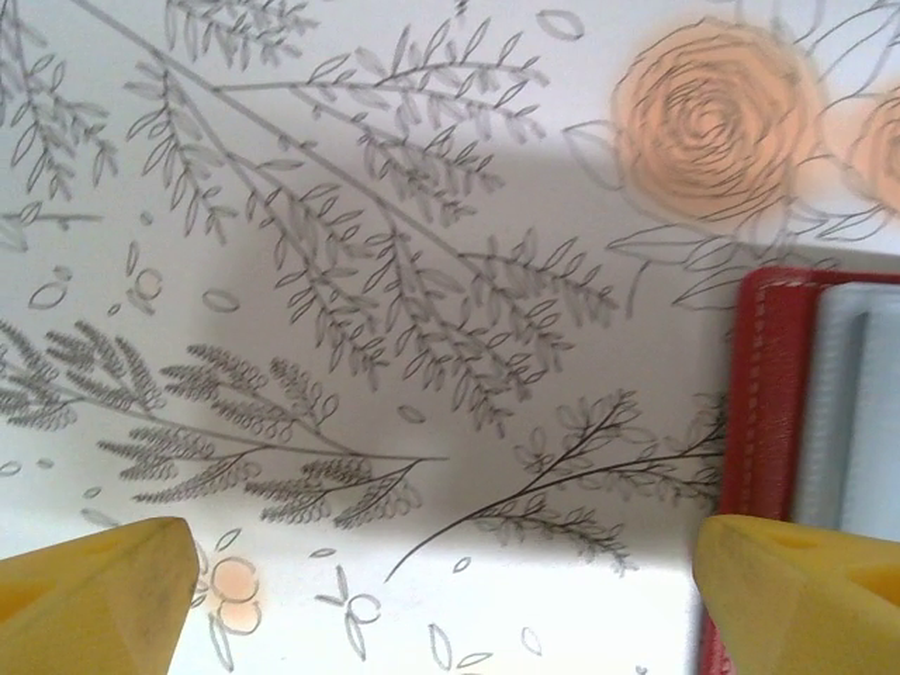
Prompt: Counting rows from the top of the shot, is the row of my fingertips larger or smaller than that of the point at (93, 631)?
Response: smaller

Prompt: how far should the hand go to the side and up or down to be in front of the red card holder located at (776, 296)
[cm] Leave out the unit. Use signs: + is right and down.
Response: (+6.0, -3.4)

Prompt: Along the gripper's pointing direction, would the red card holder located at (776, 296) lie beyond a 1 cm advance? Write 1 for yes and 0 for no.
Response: 1

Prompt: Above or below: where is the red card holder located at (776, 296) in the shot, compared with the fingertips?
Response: above

